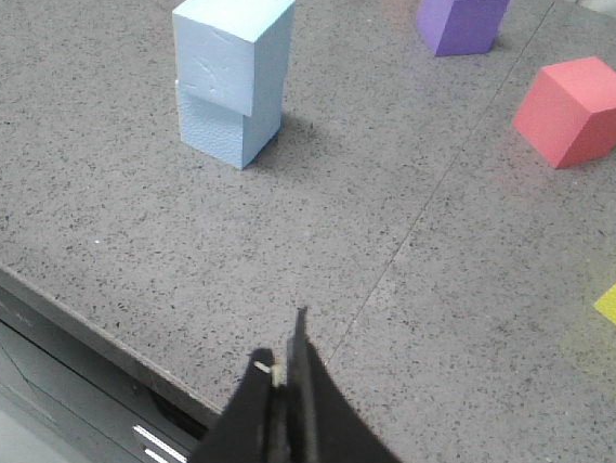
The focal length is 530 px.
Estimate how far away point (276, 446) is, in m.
0.078
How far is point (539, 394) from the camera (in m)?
0.328
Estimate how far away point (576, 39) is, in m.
0.586
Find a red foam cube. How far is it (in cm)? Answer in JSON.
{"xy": [571, 115], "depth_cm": 42.5}
